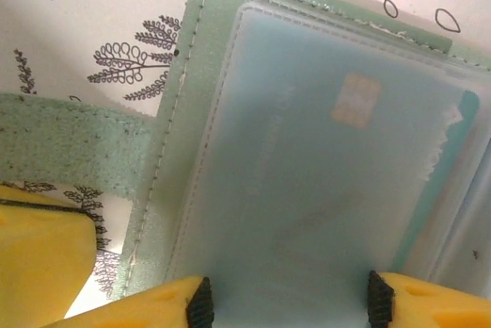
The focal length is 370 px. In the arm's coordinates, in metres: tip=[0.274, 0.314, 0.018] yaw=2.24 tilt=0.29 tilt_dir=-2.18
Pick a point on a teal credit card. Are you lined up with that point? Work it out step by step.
Teal credit card: pixel (336, 133)
Where the gripper would land: (291, 288)
Error right in the picture ≈ 0.011 m
Error up in the picture ≈ 0.040 m
Picture right, in the arm's axes = (cos(yaw), sin(yaw)) = (cos(2.24), sin(2.24)) = (-0.620, 0.784)
Picture up, in the arm's axes = (-sin(yaw), cos(yaw)) = (-0.784, -0.620)
Move = error right × picture right + error up × picture up = 0.011 × (-0.620, 0.784) + 0.040 × (-0.784, -0.620) = (-0.038, -0.016) m
Goal = tip + move = (0.274, 0.314) + (-0.038, -0.016) = (0.236, 0.298) m
Distance to move = √((-0.038)² + (-0.016)²) = 0.041 m
Lined up (within 0.02 m)? 0.041 ≥ 0.02, so no
